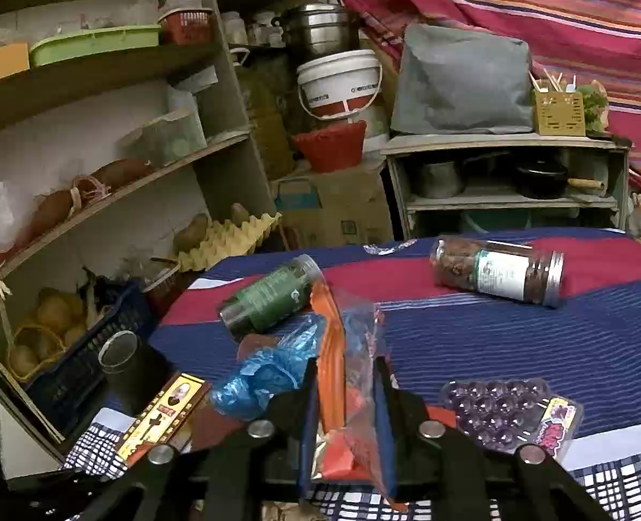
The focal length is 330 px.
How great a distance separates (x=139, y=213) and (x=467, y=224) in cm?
104.0

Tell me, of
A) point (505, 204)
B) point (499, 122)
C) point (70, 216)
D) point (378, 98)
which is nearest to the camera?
point (70, 216)

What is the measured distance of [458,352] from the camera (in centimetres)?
27.6

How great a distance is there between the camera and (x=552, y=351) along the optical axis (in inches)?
9.23

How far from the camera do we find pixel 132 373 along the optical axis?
298 millimetres

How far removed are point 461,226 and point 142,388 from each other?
1.06m

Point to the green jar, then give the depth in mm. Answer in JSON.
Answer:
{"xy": [271, 301], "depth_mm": 376}

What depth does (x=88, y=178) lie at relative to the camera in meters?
0.56

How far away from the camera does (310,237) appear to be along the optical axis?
1.02m

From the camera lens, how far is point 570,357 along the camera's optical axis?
0.22 metres

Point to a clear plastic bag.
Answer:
(349, 358)

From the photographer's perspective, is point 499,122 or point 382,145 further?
point 382,145

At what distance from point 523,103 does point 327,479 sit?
3.303 feet

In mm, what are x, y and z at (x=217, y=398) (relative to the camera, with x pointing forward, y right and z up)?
(219, -76, -99)

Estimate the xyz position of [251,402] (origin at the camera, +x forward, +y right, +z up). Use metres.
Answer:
(0.216, -0.050, -0.099)

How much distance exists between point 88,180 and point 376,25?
114.6 centimetres

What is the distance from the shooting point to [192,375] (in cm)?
35.4

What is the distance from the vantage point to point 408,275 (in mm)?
404

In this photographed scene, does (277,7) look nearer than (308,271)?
No
